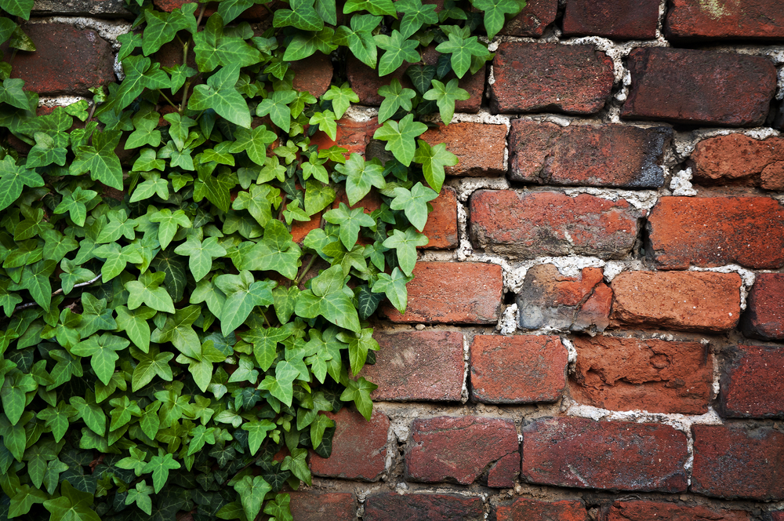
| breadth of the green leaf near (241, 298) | 7cm |
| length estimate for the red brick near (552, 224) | 22cm |
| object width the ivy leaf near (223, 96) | 7cm |
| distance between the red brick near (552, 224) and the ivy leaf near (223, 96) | 45cm |
